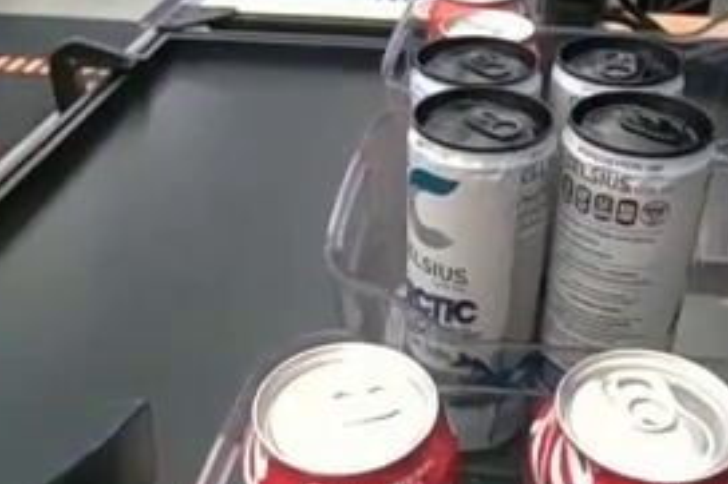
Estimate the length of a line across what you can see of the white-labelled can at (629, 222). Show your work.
Physical span ≈ 5.2 cm
Edge pixels: (557, 215), (696, 229)
Apparent span = √((696 − 557)² + (229 − 215)²) = 140 px
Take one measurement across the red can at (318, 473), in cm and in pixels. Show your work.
Physical span ≈ 6.0 cm
Edge pixels: (244, 471), (455, 477)
Apparent span = √((455 − 244)² + (477 − 471)²) = 211 px
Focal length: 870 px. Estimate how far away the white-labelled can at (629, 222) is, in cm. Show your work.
Distance from the camera = focal length × physical span / apparent span = 870 × 5.2 / 140 = 32.3 cm
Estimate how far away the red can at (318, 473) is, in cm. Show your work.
Distance from the camera = focal length × physical span / apparent span = 870 × 6.0 / 211 = 24.7 cm
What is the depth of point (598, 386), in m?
0.260
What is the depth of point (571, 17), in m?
0.721
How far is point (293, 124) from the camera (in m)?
0.685
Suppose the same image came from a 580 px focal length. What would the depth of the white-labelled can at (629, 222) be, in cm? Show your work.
Distance from the camera = focal length × physical span / apparent span = 580 × 5.2 / 140 = 21.5 cm
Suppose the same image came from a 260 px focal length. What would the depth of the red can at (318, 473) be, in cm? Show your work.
Distance from the camera = focal length × physical span / apparent span = 260 × 6.0 / 211 = 7.4 cm
